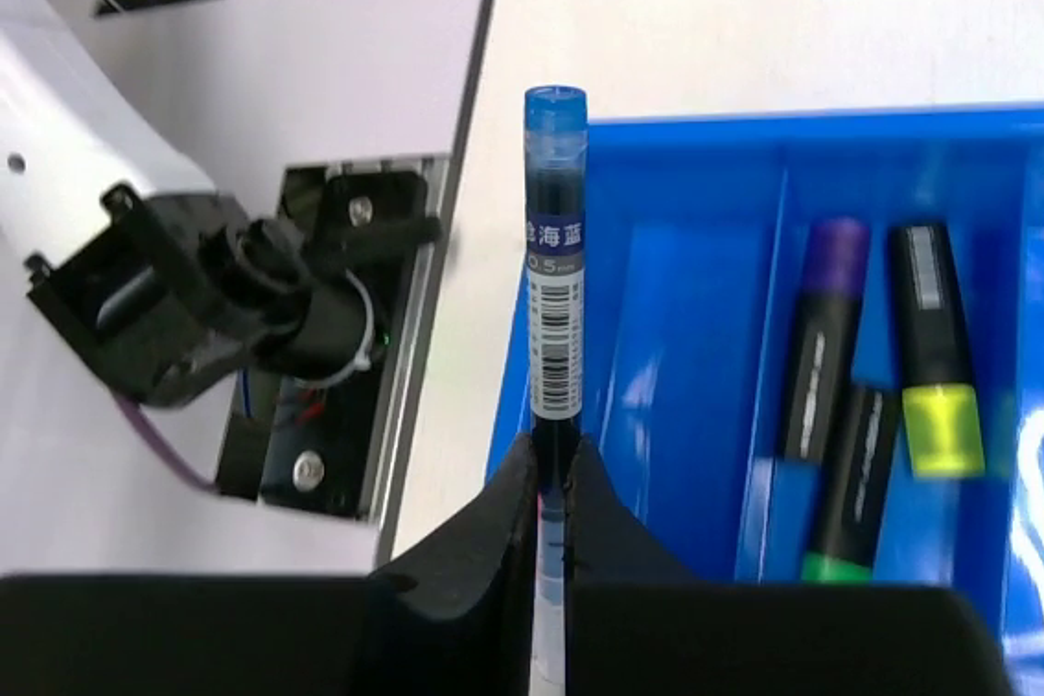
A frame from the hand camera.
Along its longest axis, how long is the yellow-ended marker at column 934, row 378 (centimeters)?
10.3 cm.
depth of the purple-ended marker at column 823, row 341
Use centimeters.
Around 29.7 cm.
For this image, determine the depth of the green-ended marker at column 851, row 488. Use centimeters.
Estimated at 28.0 cm.
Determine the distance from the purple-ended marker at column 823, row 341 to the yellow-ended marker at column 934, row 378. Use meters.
The distance is about 0.044 m.
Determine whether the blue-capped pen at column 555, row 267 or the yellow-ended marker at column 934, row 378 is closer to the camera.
Closer: the blue-capped pen
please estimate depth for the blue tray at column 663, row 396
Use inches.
Approximately 13.2 in.
